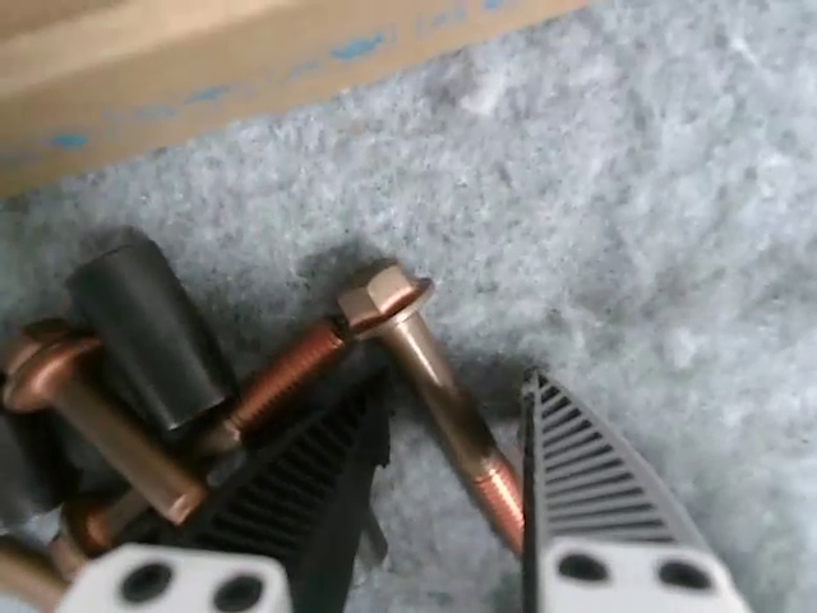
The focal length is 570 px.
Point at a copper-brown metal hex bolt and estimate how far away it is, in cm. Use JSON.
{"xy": [381, 303], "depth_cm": 10.7}
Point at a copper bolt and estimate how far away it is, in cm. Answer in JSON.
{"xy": [29, 577], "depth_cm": 12.3}
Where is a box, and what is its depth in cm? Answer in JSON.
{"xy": [109, 79], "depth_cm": 6.8}
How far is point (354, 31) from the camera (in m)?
0.076
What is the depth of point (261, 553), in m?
0.082
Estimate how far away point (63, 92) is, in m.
0.067
